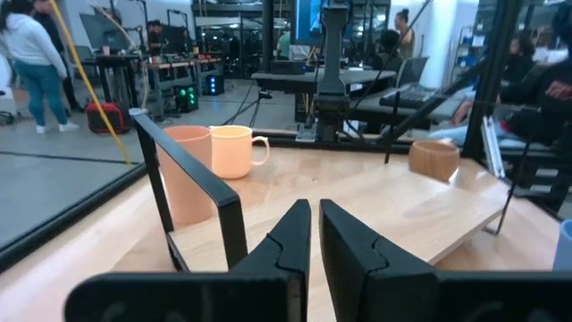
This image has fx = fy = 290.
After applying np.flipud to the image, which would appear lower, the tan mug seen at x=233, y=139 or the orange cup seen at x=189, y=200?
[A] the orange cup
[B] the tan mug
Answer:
B
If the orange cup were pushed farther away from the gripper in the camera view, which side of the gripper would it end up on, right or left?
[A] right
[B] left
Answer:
B
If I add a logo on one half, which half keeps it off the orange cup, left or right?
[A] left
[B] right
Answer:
B
